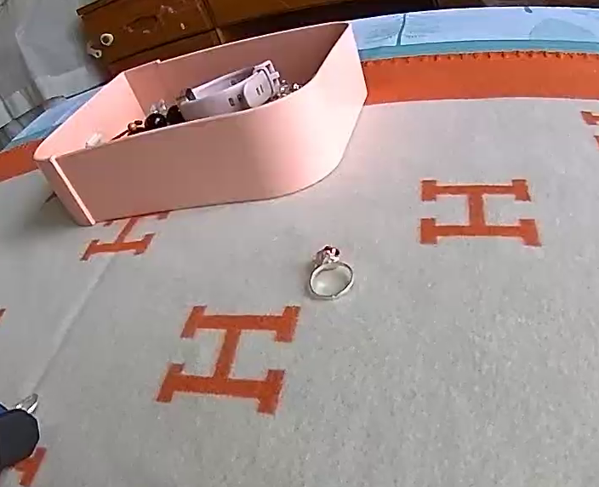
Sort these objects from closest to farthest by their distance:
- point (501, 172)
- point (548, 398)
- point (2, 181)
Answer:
point (548, 398) < point (501, 172) < point (2, 181)

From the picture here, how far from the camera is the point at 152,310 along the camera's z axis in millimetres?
207

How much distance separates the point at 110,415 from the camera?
167mm

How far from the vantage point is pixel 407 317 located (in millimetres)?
166

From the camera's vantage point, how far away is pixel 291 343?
0.560ft

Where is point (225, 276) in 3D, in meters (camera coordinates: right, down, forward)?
(-0.030, 0.013, 0.210)

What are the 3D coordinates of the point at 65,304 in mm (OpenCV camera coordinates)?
(-112, 25, 233)

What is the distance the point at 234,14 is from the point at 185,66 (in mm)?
887

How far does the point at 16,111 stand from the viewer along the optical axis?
1311 mm

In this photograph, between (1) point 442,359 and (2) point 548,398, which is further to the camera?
(1) point 442,359

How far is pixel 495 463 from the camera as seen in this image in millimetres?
118

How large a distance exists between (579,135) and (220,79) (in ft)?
0.713

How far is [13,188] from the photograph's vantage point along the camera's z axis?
1.327 ft

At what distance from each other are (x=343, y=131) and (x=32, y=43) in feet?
4.266

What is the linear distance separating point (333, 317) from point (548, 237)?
8.6cm

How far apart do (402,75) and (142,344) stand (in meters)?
0.240

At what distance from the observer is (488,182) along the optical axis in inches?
8.37

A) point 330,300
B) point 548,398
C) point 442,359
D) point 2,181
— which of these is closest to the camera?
point 548,398

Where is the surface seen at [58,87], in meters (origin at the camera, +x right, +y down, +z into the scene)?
(-0.642, -0.463, 1.284)

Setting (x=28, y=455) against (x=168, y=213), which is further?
(x=168, y=213)

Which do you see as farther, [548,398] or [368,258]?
[368,258]

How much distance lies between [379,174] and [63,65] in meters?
1.335

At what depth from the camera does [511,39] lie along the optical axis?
1.165 feet
